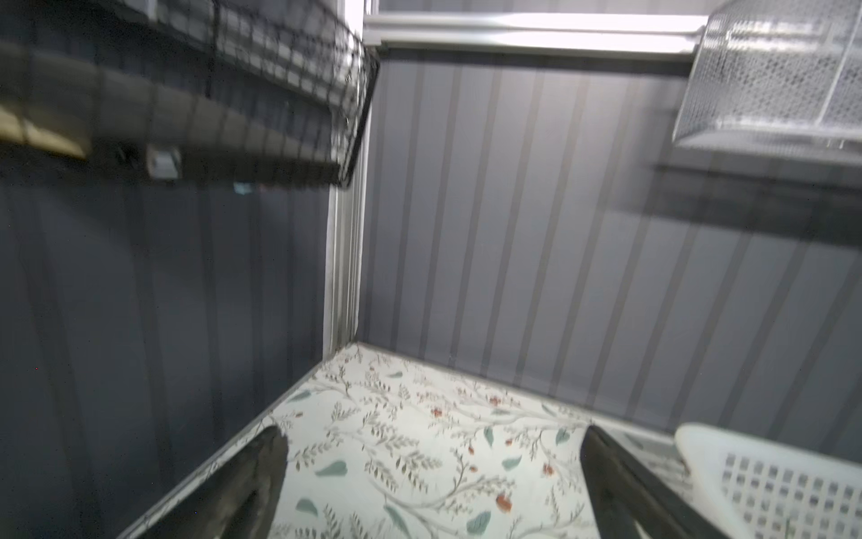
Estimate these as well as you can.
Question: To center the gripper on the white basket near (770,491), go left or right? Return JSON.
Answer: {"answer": "right"}

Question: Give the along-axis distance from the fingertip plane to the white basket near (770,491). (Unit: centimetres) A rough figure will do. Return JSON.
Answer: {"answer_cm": 10}

